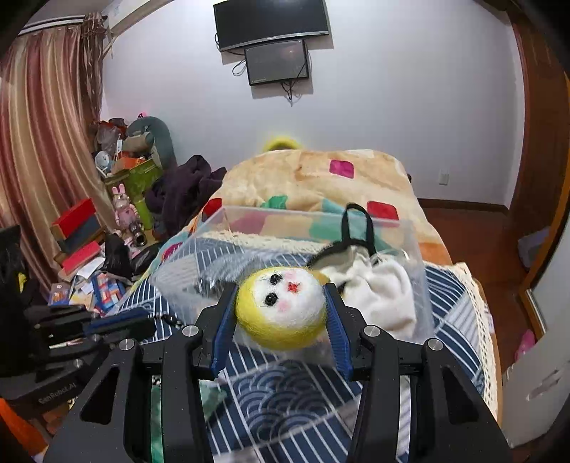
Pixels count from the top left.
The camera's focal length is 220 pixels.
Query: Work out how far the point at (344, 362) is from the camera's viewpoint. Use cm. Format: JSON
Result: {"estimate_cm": 6.5}
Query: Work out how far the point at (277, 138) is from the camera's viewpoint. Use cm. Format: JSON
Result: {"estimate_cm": 145.1}
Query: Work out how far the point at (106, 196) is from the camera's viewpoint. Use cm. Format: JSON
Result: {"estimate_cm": 139.0}
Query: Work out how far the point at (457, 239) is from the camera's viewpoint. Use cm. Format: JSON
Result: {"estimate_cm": 114.6}
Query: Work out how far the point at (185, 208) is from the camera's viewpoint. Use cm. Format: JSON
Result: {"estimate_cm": 73.2}
